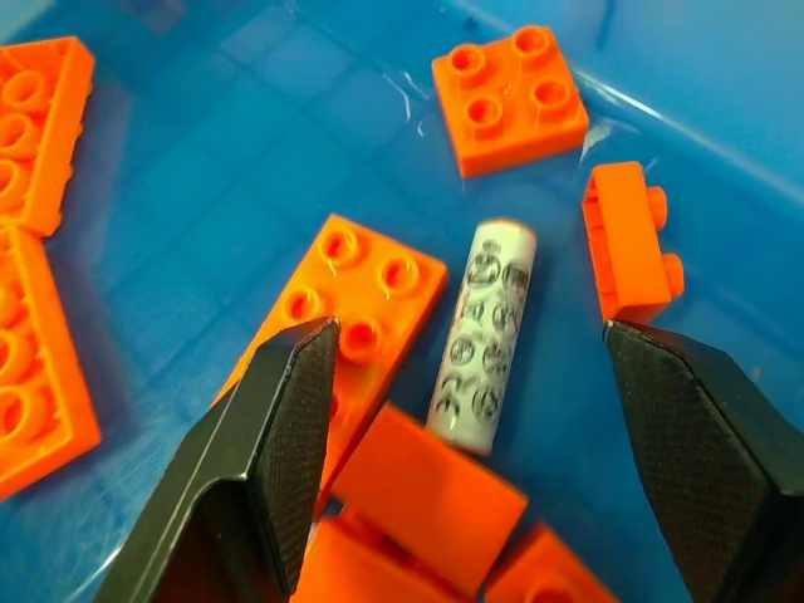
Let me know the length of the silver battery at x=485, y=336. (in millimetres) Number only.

48

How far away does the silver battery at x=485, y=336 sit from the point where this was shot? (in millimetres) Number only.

101

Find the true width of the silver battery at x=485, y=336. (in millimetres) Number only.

14

